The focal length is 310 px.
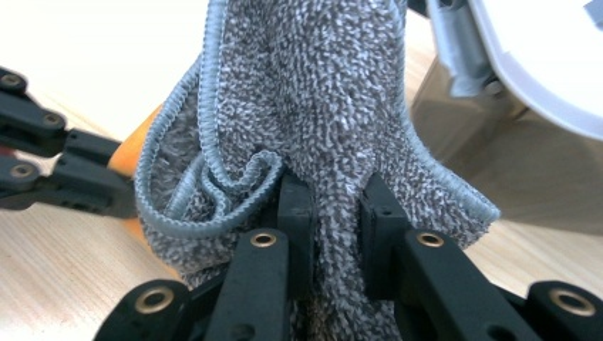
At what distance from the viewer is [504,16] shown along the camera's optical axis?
0.539 ft

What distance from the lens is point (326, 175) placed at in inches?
3.37

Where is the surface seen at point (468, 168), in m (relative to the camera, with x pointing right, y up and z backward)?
(0.114, 0.001, -0.208)

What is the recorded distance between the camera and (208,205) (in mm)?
92

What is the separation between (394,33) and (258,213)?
0.065 m

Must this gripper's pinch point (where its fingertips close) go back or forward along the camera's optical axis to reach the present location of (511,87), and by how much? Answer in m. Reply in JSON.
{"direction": "forward", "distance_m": 0.034}

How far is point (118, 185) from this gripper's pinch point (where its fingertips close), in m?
0.093

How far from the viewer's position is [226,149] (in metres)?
0.094

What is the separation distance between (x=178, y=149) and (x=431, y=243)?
0.247 feet

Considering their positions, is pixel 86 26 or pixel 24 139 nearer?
pixel 24 139

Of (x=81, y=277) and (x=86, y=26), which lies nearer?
(x=81, y=277)

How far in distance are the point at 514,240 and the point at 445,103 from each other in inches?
5.01

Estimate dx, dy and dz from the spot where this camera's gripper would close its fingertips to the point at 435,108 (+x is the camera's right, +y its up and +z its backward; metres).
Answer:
(0.097, 0.055, -0.130)

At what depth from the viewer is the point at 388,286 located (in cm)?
7.6

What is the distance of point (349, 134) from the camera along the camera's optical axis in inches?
3.35

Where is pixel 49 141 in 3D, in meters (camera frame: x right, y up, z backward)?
(-0.114, 0.013, -0.139)

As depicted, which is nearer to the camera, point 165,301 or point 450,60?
point 165,301

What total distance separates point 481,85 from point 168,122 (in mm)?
160

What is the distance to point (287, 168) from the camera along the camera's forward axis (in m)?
0.095

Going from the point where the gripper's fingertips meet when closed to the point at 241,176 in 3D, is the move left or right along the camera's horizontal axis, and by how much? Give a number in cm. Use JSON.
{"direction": "left", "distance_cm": 2.7}

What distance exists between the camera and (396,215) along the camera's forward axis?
7.4cm

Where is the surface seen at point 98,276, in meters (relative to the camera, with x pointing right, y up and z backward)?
(-0.122, -0.064, -0.185)

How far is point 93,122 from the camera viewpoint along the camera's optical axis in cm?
23.8

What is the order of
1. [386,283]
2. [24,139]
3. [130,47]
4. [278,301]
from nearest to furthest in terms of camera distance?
[278,301], [386,283], [24,139], [130,47]

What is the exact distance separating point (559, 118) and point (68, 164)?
0.215 meters

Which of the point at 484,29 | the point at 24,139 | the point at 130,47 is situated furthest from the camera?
the point at 130,47

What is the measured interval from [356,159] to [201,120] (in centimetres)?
4.7
